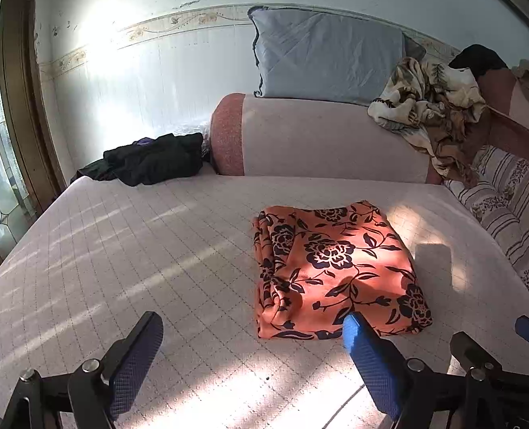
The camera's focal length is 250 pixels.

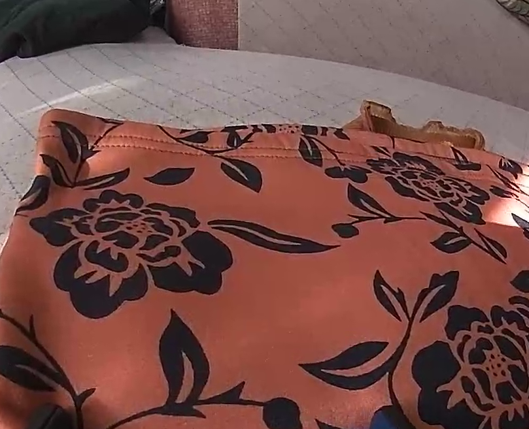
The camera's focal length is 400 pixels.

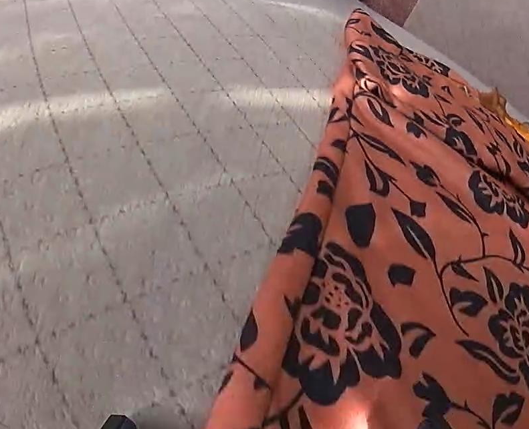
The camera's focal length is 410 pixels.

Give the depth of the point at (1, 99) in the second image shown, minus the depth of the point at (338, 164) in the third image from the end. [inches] -15.0 inches
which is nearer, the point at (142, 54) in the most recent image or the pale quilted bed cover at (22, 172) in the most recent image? The pale quilted bed cover at (22, 172) in the most recent image
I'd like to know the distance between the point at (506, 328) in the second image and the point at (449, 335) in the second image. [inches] About 1.3 inches
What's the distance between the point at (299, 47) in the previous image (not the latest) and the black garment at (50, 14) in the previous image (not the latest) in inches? About 12.9 inches
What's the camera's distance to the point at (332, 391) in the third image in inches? About 5.3 inches
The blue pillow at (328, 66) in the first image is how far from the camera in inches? About 27.7 inches
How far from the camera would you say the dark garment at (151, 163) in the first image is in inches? About 23.7 inches
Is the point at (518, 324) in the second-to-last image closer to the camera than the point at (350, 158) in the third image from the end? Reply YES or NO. YES
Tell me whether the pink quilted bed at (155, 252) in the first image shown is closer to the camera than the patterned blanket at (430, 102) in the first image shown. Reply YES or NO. YES
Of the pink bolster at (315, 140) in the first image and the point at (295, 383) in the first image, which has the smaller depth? The point at (295, 383) in the first image
